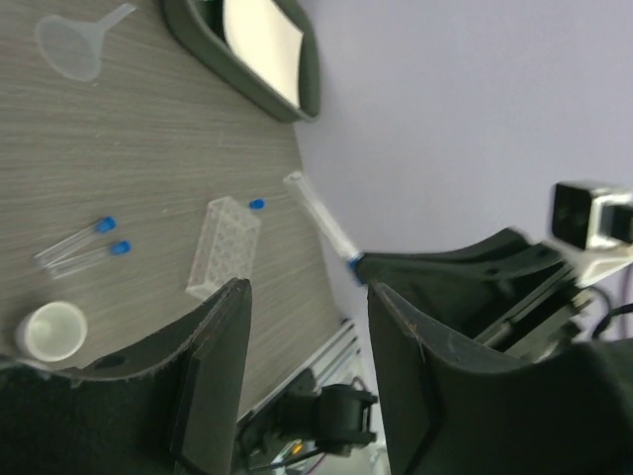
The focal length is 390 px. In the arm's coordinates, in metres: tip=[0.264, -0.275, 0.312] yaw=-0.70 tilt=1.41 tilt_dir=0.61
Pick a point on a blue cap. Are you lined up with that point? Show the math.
Blue cap: pixel (106, 225)
Where the gripper would land if lowered vertically: left of the picture
Gap right in the picture ~ 0.072 m
Gap up in the picture ~ 0.122 m
Picture right, in the arm's axes = (cos(yaw), sin(yaw)) = (cos(-0.70), sin(-0.70)) = (0.765, -0.644)
Picture up, in the arm's axes = (-sin(yaw), cos(yaw)) = (0.644, 0.765)
Move = gap right * picture right + gap up * picture up = 0.072 * (0.765, -0.644) + 0.122 * (0.644, 0.765) = (0.134, 0.047) m
New position = tip + move = (0.264, -0.275) + (0.134, 0.047) = (0.398, -0.228) m
Length of the move = sqrt(0.134**2 + 0.047**2) = 0.142 m
Lined up (within 0.02 m)? 0.142 >= 0.02, so no
